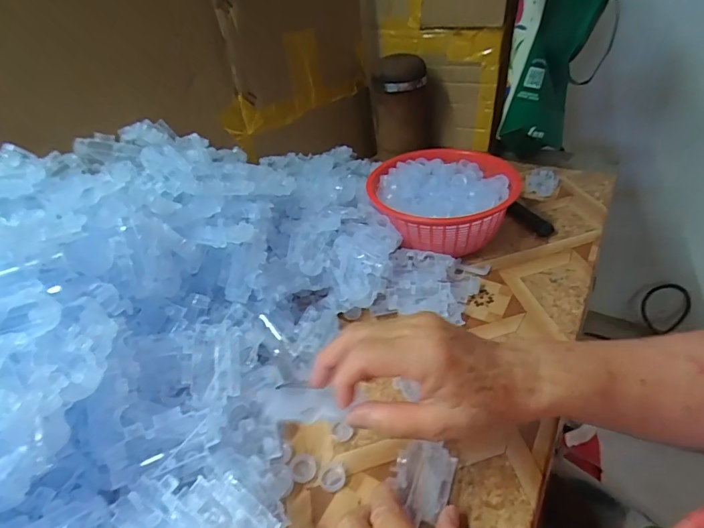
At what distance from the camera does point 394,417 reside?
267mm

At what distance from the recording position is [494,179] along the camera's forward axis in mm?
554

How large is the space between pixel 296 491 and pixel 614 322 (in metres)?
1.316

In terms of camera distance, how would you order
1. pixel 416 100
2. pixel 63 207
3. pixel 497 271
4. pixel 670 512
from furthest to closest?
pixel 670 512, pixel 416 100, pixel 497 271, pixel 63 207

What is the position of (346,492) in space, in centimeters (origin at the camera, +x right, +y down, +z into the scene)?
(-0.4, 17.6, 33.3)

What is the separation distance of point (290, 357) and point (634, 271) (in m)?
1.233

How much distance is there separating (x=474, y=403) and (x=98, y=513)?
0.237 meters

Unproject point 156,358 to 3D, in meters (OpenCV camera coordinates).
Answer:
(-0.156, 0.075, 0.344)

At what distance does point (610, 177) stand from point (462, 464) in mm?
528

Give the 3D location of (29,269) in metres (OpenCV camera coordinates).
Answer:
(-0.234, 0.004, 0.313)

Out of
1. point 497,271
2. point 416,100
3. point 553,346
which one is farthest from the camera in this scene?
point 416,100

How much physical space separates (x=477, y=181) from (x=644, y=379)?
35.1cm

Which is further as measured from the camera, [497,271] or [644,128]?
[644,128]

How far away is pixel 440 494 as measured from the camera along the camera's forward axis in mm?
317

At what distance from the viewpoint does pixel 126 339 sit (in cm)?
33.2

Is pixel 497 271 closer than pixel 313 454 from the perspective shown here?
No

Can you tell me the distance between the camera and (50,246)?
1.043 ft

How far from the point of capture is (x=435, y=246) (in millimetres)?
526

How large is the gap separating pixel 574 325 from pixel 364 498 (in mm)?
271

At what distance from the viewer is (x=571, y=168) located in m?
0.720

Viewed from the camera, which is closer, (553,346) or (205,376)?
(553,346)

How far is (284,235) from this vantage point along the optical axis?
0.511 m

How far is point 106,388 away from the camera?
30.2 cm
